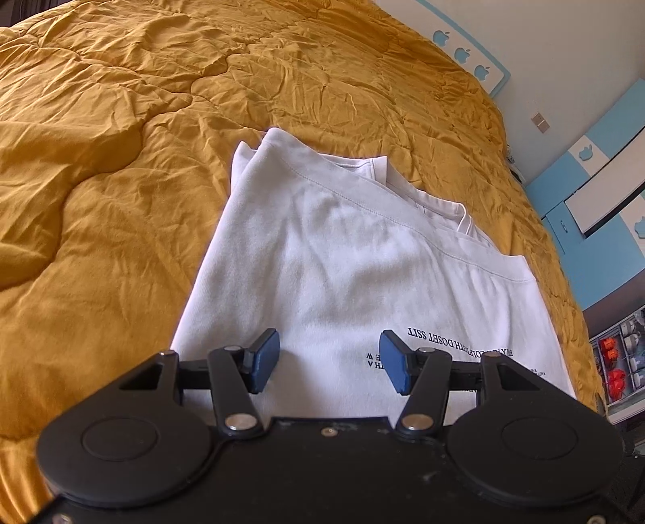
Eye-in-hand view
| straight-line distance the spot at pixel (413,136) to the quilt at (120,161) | 54.4 centimeters |
